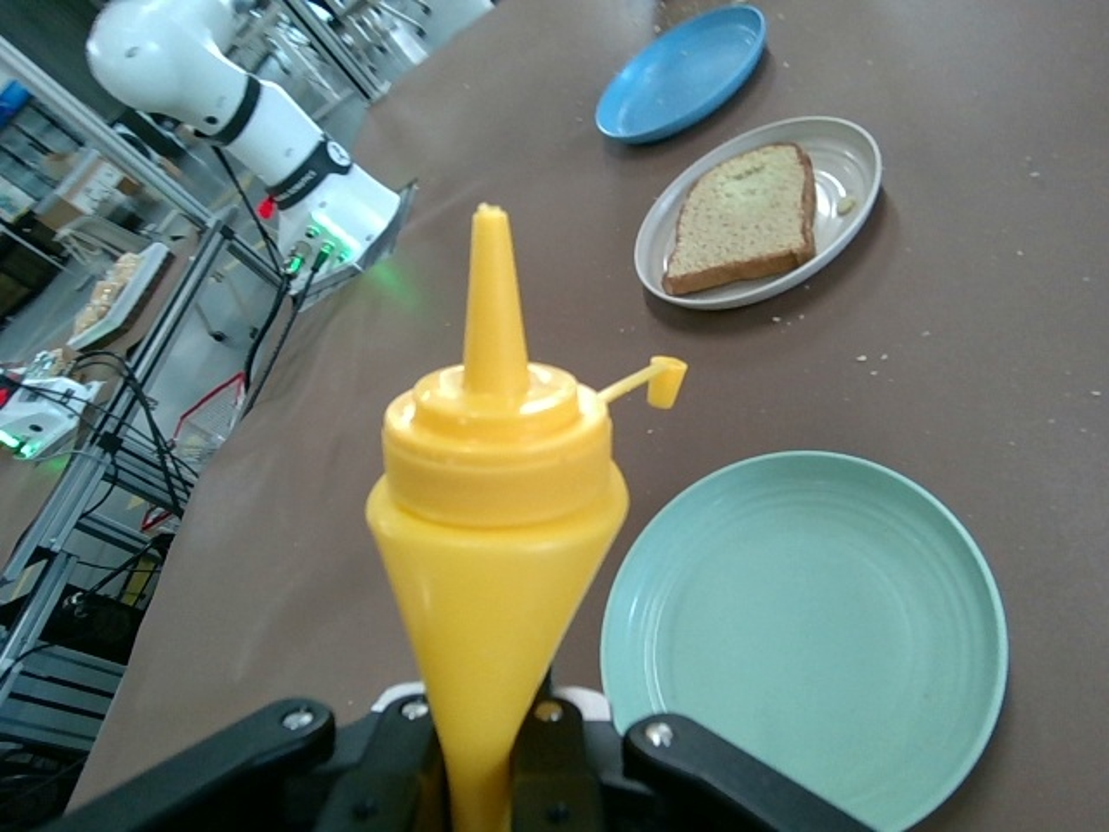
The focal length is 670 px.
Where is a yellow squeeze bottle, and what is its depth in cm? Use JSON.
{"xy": [498, 503], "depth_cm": 9.6}
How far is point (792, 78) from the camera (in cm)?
63.5
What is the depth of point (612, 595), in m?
0.40
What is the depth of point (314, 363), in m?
0.89
